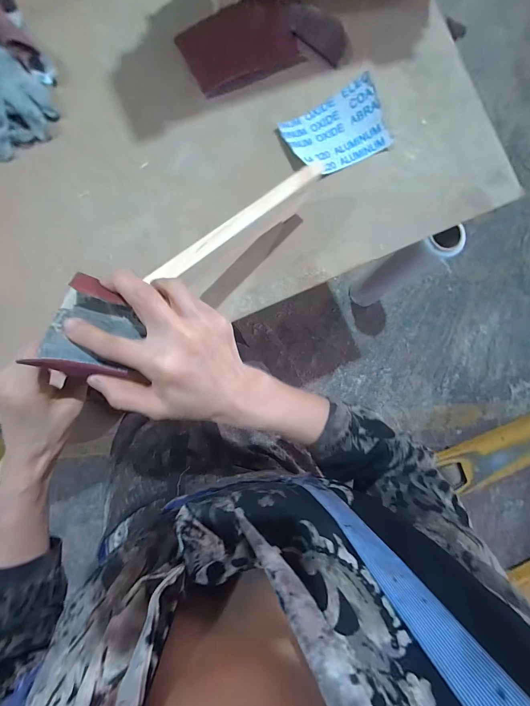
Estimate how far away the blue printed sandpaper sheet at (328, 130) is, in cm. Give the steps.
Edge pixels: (293, 154), (380, 102)
Actual span ≈ 14.1 cm
Apparent span = √((380 − 293)² + (154 − 102)²) = 101 px
Focal length ≈ 300 px
Distance = focal length × actual span ÷ apparent span = 300 × 14.1 ÷ 101 = 41.9 cm
